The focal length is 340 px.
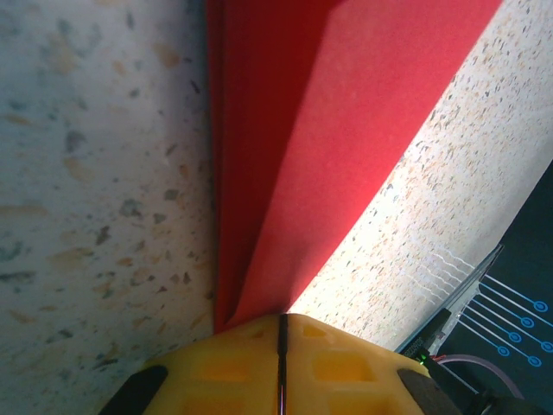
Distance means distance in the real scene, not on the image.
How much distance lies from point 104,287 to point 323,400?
0.039m

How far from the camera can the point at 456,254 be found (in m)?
0.259

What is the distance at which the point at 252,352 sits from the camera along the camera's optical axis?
6.8 cm

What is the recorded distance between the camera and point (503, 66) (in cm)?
12.1

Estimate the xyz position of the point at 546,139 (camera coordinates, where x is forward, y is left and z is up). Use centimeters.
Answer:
(28.8, -23.3, 5.8)

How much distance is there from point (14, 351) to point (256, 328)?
1.82 inches

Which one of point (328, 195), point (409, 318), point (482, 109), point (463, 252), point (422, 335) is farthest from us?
point (422, 335)

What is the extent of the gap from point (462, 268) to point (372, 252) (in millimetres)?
262

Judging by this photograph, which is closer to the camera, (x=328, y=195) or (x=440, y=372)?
(x=328, y=195)

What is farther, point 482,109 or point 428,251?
point 428,251

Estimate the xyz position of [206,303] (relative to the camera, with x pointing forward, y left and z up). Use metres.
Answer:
(0.069, 0.014, -0.020)

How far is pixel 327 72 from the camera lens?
0.050 m

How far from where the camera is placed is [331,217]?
3.14 inches

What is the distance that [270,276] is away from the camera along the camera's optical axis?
7.5cm

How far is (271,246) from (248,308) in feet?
0.060

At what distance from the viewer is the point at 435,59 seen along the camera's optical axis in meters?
0.064

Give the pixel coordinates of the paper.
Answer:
[328, 130]

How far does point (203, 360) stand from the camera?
0.066 metres
